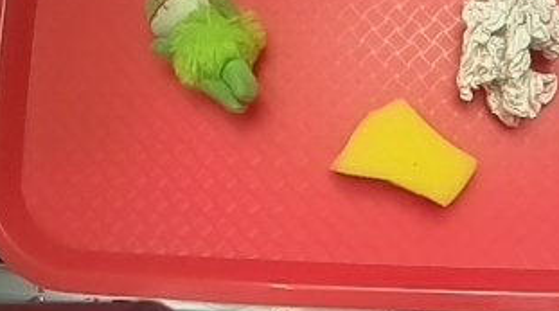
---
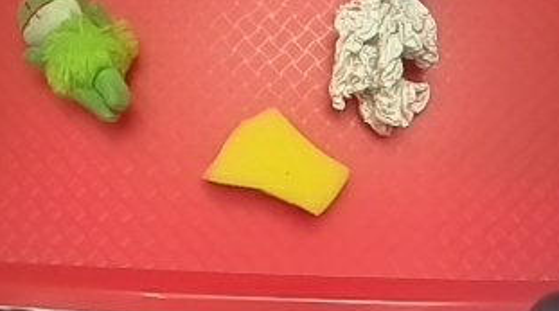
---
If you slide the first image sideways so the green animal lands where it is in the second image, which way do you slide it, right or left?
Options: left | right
left
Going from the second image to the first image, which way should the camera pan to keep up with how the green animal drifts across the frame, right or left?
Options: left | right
right
